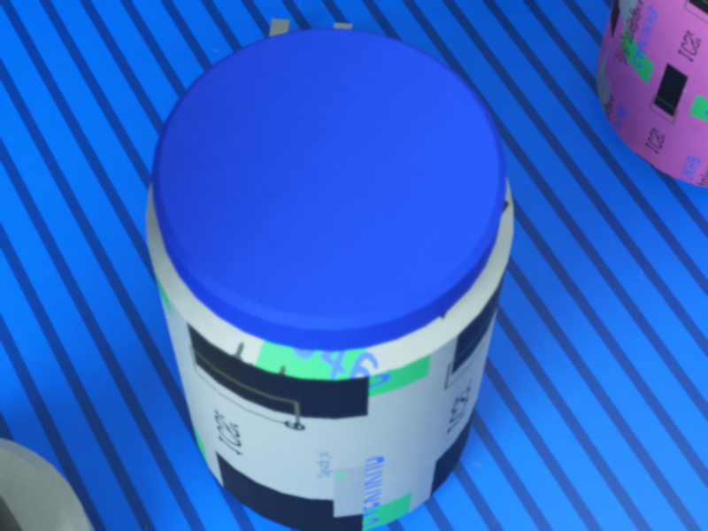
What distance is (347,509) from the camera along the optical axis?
38.6 cm

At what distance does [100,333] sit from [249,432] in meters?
0.111

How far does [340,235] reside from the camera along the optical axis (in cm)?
30.0

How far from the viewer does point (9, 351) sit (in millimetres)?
438

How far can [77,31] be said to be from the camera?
19.62 inches

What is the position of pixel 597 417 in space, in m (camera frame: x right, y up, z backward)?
(0.076, -0.047, -0.429)

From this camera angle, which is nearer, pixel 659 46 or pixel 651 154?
pixel 659 46

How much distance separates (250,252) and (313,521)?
0.408 feet

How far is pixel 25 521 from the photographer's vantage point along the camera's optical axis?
376 millimetres

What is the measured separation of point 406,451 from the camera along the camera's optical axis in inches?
14.13

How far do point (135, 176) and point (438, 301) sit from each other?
199mm

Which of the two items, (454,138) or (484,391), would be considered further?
(484,391)

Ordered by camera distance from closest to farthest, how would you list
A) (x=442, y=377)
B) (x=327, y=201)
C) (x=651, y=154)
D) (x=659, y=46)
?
(x=327, y=201)
(x=442, y=377)
(x=659, y=46)
(x=651, y=154)

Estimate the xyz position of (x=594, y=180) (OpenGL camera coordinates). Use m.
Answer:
(0.082, 0.029, -0.470)

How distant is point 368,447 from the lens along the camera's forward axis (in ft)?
1.133

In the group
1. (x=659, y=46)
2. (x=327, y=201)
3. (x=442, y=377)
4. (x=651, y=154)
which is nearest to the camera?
(x=327, y=201)

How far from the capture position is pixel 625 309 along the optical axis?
0.447m

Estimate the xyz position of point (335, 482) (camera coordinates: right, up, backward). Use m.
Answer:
(-0.005, -0.057, -0.365)

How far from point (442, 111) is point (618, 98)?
0.530 ft

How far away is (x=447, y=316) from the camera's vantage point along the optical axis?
30.9 centimetres

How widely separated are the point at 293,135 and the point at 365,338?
0.050 m

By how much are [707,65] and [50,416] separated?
0.226m
